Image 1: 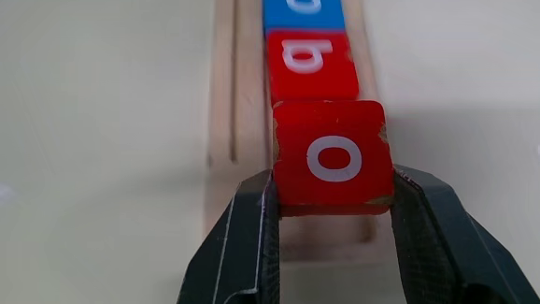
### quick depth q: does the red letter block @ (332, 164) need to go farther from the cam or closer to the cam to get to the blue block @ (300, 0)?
farther

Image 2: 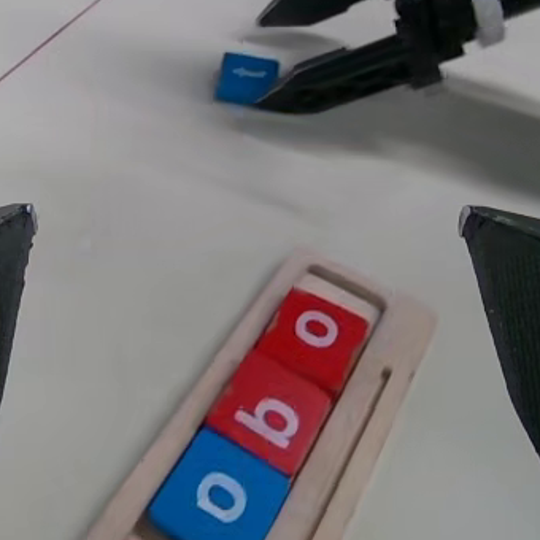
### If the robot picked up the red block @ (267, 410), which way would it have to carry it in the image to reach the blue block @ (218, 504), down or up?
down

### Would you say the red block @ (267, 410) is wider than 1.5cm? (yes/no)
Yes

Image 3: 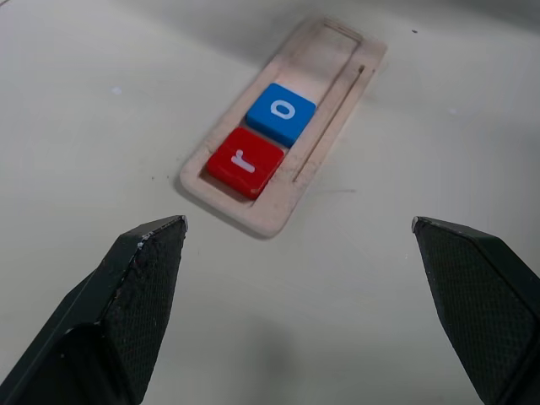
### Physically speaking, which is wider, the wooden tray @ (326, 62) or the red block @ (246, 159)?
wooden tray

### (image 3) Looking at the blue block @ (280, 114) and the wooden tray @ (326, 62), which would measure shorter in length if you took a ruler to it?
blue block

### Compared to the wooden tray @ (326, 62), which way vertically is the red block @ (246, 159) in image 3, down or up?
down

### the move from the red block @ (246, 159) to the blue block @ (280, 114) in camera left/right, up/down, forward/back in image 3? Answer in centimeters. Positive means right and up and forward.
(1.8, 2.8, 1.6)

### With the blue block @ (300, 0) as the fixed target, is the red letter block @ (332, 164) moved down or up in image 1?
up

